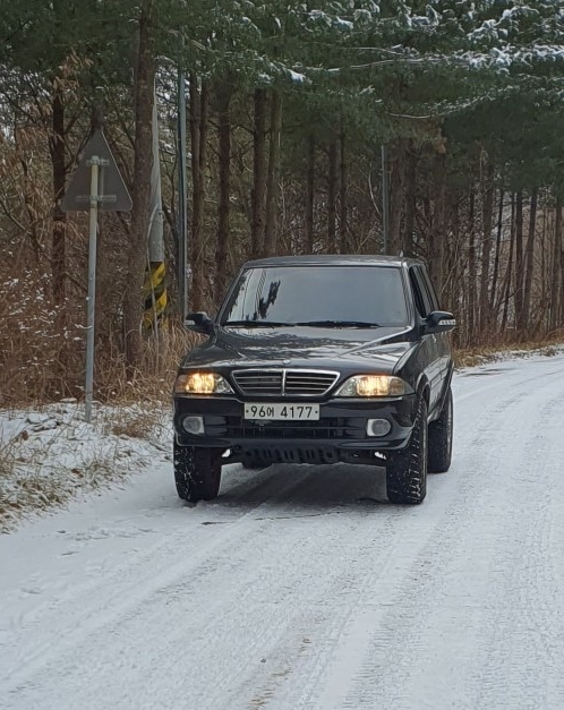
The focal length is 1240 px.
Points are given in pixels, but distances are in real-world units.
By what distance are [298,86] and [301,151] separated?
15.9m

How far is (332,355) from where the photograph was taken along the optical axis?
8724 millimetres

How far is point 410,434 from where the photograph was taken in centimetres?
863

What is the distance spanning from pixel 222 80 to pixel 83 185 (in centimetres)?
1270

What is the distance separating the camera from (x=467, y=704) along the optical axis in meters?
4.56

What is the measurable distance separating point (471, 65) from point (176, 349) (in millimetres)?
10457

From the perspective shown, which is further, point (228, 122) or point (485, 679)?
point (228, 122)

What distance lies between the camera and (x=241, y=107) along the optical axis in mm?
32897

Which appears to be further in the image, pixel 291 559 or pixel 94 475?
pixel 94 475

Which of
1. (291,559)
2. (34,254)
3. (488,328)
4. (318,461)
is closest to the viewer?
(291,559)

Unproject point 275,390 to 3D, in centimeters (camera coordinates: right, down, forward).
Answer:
(-4, 24, 853)

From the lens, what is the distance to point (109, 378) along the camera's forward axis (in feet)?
48.5

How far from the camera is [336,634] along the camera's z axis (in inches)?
217

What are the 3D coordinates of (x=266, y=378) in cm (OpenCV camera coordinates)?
(-11, 16, 856)

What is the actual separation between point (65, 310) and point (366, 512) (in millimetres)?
6116

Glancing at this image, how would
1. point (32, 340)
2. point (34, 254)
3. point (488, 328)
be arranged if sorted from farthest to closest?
1. point (488, 328)
2. point (34, 254)
3. point (32, 340)

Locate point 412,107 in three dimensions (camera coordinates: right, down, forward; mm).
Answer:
(2838, -5381, 26902)

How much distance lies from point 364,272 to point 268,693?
581 centimetres

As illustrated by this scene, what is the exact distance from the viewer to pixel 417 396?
29.0 feet

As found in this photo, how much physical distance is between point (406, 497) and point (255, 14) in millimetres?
9393

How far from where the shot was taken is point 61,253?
60.6ft

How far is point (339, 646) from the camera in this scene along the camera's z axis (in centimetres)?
534

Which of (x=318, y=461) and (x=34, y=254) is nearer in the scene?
(x=318, y=461)
